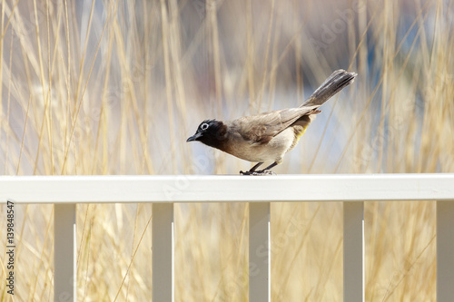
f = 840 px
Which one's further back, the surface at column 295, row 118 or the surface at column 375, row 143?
The surface at column 375, row 143, it's more distant.

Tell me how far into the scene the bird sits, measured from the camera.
908 mm, roughly.

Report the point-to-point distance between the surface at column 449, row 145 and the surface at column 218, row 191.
It's about 463 mm.

